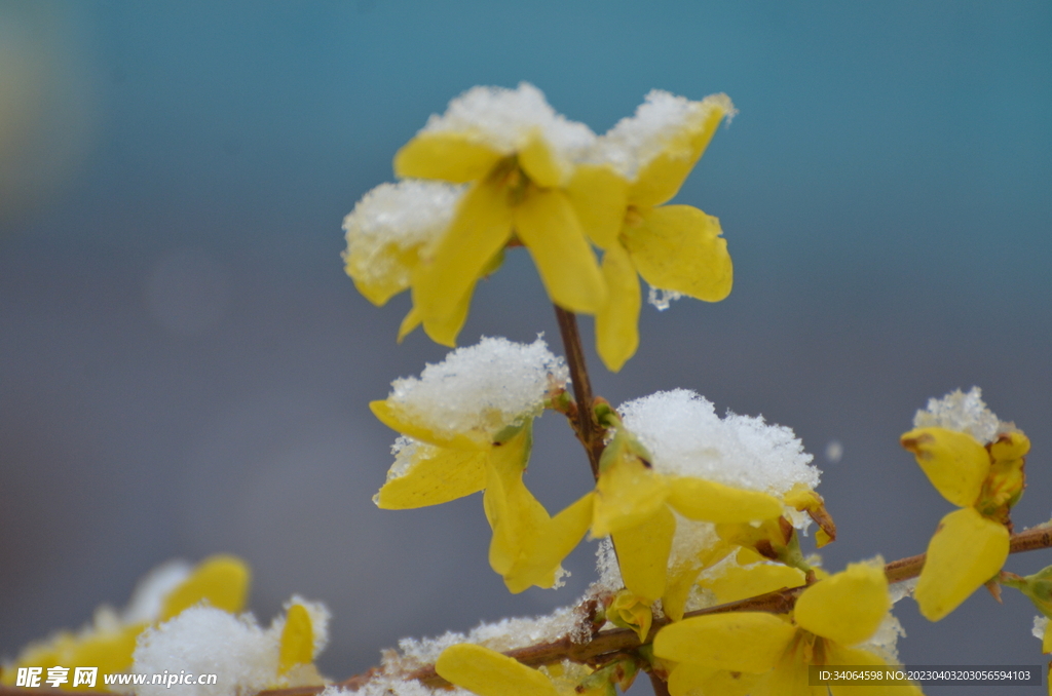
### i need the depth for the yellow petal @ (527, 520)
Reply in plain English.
11.1 cm from the camera.

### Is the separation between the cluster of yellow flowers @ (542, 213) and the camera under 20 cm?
Yes.

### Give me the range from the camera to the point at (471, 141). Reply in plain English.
Close to 9.0 cm.

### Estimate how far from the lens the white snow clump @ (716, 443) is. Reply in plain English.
I'd estimate 10.7 cm.

